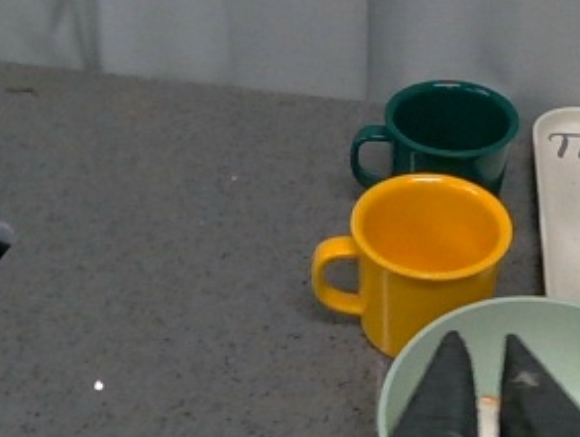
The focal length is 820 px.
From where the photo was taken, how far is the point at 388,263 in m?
0.35

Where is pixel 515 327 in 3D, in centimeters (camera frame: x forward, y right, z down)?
(35.5, 10.0, 4.8)

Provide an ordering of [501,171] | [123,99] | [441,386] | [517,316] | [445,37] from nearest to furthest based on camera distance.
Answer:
1. [441,386]
2. [517,316]
3. [501,171]
4. [445,37]
5. [123,99]

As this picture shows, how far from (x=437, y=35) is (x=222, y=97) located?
0.549 feet

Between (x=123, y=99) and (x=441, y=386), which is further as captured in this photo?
(x=123, y=99)

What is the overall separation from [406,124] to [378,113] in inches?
5.06

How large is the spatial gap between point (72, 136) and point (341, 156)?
187 mm

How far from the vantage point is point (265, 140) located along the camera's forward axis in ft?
1.88

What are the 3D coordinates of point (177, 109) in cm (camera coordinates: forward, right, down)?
(61.1, -8.0, -7.9)

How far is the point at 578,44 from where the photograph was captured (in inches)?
21.37

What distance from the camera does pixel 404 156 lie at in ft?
1.45

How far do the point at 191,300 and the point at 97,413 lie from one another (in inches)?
3.22

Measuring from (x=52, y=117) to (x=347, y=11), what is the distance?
0.735ft

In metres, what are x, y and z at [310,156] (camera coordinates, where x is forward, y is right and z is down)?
(0.554, 0.015, -0.041)

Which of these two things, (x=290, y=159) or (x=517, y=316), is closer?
(x=517, y=316)

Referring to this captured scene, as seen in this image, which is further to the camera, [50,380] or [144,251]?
[144,251]

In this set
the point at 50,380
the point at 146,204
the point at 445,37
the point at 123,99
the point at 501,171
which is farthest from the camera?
the point at 123,99

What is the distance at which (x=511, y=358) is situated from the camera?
9.1 centimetres

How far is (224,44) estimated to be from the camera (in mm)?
613

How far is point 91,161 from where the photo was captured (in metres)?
0.56

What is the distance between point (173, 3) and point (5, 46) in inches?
6.05

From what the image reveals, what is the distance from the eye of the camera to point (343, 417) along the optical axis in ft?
1.25

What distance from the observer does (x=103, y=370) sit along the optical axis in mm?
414
